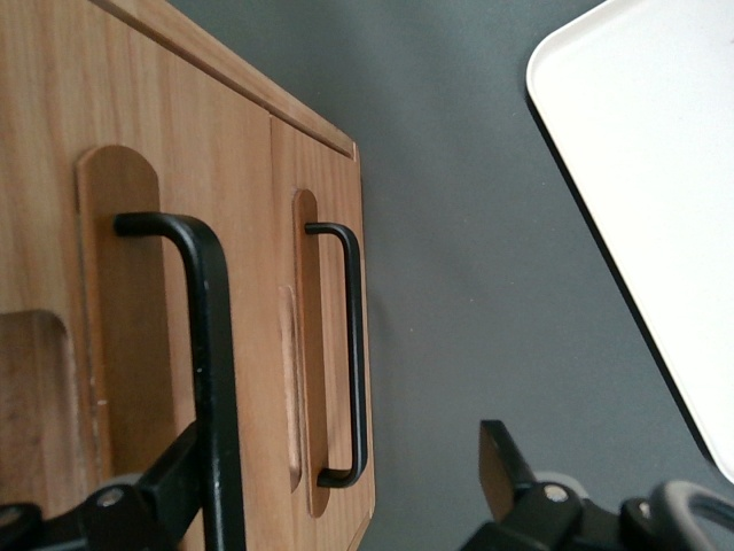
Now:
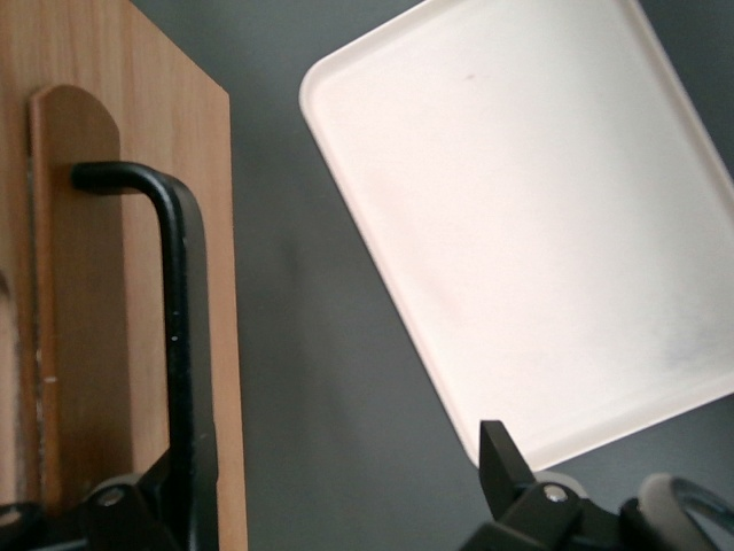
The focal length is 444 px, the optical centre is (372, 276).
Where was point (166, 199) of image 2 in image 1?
moved
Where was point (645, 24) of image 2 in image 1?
out of view
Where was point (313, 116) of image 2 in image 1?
[537, 96]
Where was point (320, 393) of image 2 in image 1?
[533, 387]
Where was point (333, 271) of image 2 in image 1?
[553, 262]
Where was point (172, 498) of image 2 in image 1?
on the gripper
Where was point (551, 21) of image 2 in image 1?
out of view
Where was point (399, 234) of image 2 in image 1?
[633, 223]
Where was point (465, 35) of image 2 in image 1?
out of view
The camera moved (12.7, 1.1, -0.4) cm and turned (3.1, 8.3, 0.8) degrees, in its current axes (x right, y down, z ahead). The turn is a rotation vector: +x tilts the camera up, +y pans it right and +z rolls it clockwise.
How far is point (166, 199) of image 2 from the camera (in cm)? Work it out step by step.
In image 1: it moved, so can't triangulate
Depth by eye ≈ 11.8 cm
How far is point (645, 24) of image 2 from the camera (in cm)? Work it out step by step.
In image 1: out of view, so can't triangulate
Depth by eye ≈ 34.3 cm
